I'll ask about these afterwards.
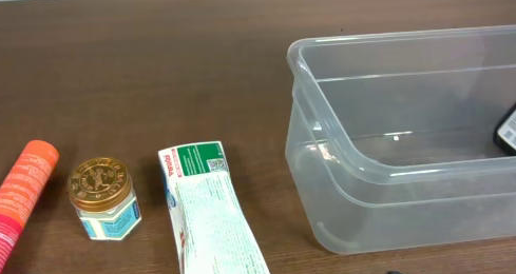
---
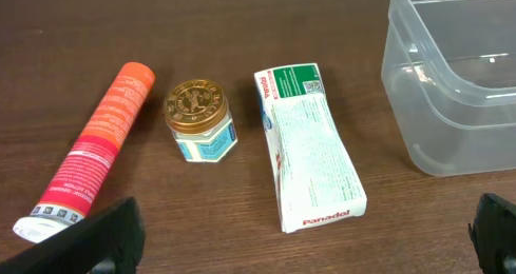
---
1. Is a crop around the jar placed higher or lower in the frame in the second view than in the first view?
higher
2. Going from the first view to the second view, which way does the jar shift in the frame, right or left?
right
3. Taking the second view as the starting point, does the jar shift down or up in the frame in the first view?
down
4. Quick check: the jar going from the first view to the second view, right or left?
right
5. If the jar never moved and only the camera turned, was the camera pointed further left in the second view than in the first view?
yes
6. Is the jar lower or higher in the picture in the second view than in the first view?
higher
